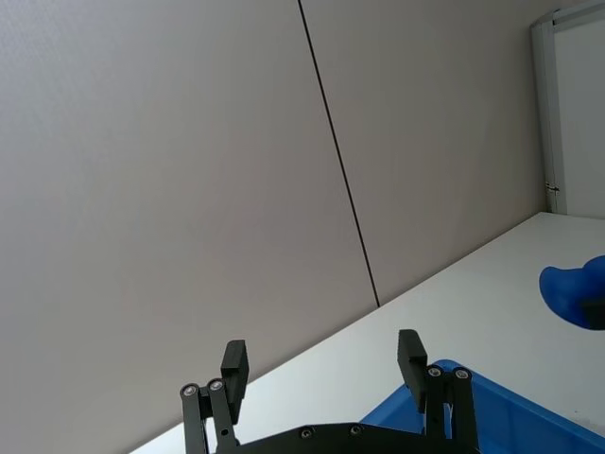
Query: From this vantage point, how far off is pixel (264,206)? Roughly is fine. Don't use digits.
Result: fifty-one centimetres
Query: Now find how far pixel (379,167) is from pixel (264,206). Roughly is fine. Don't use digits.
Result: twenty centimetres
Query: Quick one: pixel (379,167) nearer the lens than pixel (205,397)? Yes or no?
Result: no
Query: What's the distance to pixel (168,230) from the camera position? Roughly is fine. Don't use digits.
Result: forty-six centimetres
